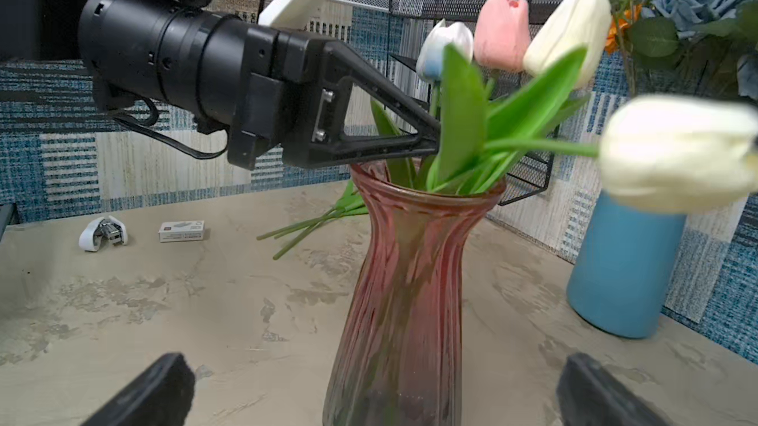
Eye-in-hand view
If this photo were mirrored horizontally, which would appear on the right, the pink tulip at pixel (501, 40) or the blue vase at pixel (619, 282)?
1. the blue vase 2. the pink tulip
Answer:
2
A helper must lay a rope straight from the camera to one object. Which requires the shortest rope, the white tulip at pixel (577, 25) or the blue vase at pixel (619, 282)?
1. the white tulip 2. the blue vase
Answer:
1
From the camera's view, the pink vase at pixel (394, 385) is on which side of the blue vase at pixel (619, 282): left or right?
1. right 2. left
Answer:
2
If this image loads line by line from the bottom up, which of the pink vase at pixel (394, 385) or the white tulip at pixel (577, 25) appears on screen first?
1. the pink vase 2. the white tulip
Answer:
1
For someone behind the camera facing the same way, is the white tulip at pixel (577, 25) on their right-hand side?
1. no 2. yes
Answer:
2
